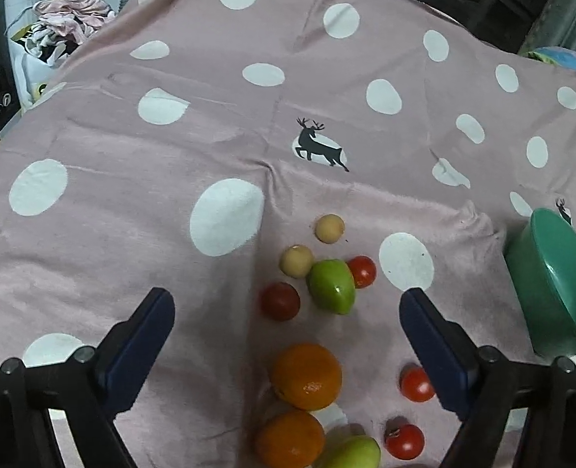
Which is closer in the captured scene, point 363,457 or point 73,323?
point 363,457

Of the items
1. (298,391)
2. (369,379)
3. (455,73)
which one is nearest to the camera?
(298,391)

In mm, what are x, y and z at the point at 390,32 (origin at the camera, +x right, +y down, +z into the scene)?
(187, -362, 434)

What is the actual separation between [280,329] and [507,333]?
8.90 inches

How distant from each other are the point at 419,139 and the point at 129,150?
15.80 inches

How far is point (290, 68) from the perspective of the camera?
0.441 meters

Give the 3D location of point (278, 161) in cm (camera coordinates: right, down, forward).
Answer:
(-0.8, -6.5, 26.6)

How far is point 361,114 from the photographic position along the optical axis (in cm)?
41.5

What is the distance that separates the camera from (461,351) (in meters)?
0.071

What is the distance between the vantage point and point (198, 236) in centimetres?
23.6

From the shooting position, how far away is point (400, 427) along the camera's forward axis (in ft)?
0.559

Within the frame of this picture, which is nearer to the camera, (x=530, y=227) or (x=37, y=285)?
(x=37, y=285)

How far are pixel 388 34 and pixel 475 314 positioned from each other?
477 mm

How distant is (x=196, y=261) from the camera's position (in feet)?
0.737

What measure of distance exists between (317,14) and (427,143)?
290 millimetres

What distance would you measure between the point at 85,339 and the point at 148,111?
26.1cm

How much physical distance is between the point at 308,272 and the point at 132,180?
178 mm

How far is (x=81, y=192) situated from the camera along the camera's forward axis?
226 millimetres

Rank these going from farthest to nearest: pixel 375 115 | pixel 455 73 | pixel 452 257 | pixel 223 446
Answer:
pixel 455 73
pixel 375 115
pixel 452 257
pixel 223 446

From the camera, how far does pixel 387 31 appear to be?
433 mm

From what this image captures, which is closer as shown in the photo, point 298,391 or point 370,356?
point 298,391

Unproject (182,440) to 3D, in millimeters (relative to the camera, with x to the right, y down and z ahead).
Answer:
(-60, 120, 136)

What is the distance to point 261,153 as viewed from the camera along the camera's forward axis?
278 mm
